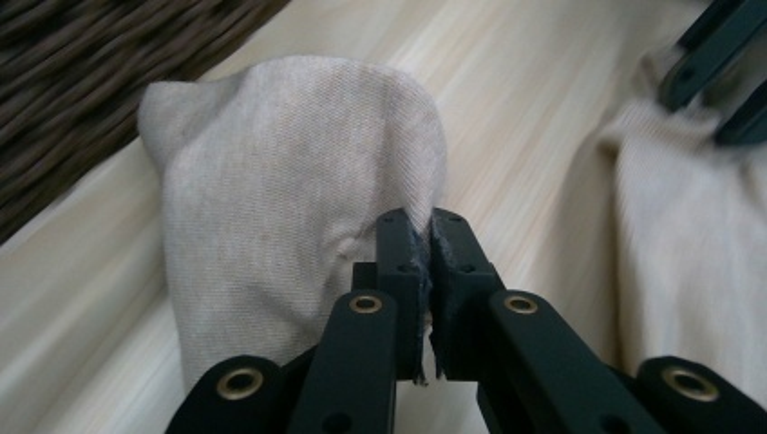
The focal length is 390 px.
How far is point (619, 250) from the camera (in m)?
0.12
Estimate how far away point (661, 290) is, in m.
0.12
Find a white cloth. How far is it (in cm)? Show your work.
Pixel: (297, 147)
Endpoints: (164, 235), (442, 185)
Apparent span = √((442 - 164)² + (235 - 185)²) = 282 px
True span ≈ 7.0 cm
Distance = focal length × true span / apparent span = 390 × 7.0 / 282 = 9.7 cm
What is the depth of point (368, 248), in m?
0.10
